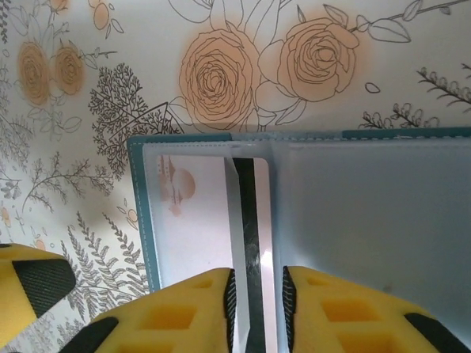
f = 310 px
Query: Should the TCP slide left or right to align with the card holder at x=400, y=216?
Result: My answer: right.
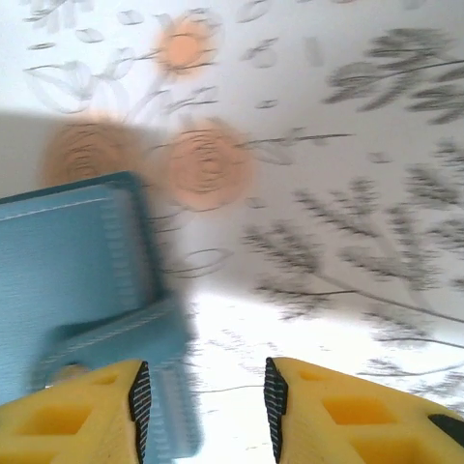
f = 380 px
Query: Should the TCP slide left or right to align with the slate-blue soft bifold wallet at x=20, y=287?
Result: My answer: left.
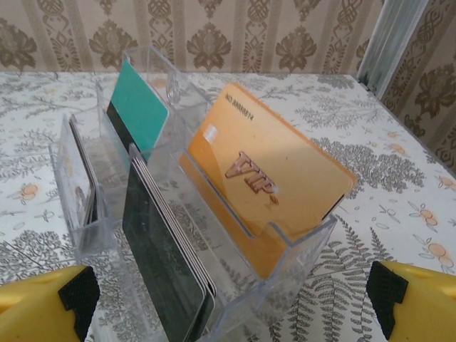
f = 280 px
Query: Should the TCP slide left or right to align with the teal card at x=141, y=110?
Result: My answer: left.
